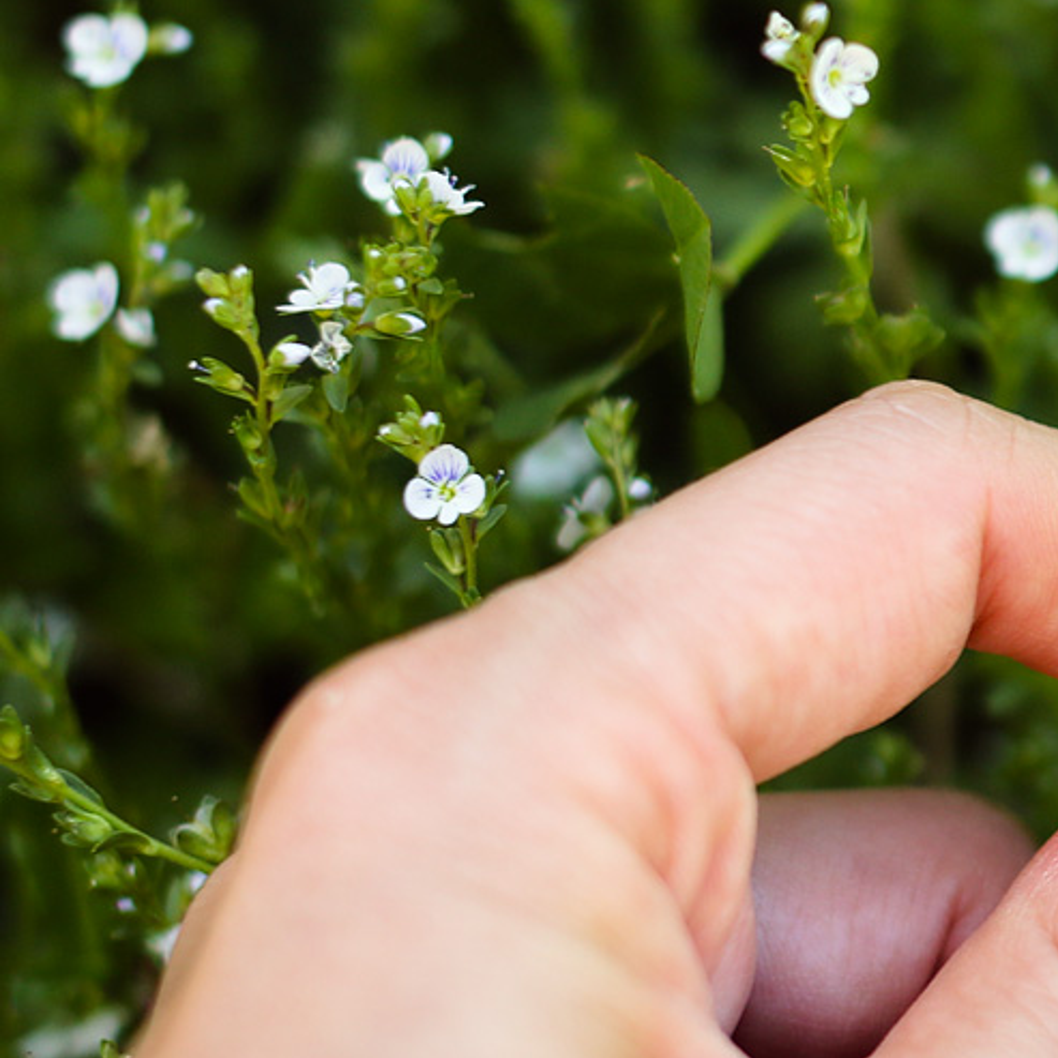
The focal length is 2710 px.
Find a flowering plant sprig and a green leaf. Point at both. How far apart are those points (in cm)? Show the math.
Flowering plant sprig: at (348, 357), depth ≈ 23.3 cm
Green leaf: at (692, 277), depth ≈ 22.9 cm
Gap across the image ≈ 3.0 cm
Depth gap = 23.3 − 22.9 = 0.4 cm
Total distance = √(gap across the image² + depth gap²) = √(3.0² + 0.4²) = 3.0 cm
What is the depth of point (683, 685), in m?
0.20
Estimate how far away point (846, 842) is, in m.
0.24
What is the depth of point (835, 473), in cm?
20.9
